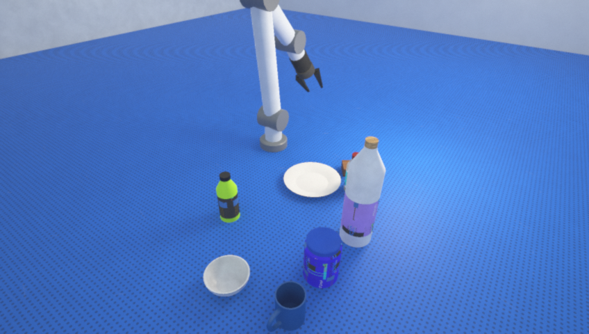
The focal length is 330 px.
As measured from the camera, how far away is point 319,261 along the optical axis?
0.720 m

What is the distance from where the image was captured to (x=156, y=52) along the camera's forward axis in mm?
2290

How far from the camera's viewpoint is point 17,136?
1335mm

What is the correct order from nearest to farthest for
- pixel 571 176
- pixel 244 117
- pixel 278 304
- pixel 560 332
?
1. pixel 278 304
2. pixel 560 332
3. pixel 571 176
4. pixel 244 117

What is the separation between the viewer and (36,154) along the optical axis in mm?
1229

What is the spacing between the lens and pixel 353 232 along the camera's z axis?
0.859 meters

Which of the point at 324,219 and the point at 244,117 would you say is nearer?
the point at 324,219

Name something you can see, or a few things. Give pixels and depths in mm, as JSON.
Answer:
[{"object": "bowl", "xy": [226, 275], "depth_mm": 801}, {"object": "mug", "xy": [288, 299], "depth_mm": 738}, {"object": "bottle", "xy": [362, 195], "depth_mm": 782}]

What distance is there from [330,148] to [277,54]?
1257mm

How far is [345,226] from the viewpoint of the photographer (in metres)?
0.867

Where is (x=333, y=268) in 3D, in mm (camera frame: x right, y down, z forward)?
(89, 232, 744)

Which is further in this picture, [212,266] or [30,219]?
[30,219]

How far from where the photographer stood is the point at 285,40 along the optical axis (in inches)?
45.94

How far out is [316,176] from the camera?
113.7 cm

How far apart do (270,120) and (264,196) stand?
0.302 metres

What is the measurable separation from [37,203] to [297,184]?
810 mm

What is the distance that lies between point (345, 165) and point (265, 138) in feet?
1.108

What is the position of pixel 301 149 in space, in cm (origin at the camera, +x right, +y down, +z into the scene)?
(2.9, -6.7, 128.3)
